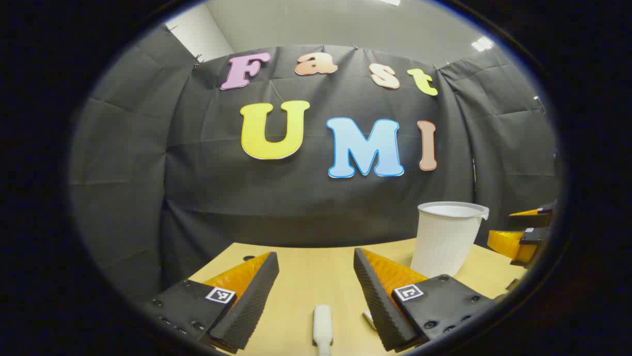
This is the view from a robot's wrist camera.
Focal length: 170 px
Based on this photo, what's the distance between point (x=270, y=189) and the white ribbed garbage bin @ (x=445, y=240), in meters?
0.686m.
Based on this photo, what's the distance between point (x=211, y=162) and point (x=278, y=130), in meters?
0.376m.
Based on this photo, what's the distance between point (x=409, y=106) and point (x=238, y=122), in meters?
0.909m.
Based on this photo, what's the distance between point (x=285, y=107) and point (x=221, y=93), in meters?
0.419m.
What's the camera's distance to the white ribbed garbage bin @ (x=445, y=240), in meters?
0.311m.
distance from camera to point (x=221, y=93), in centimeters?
70.7cm.
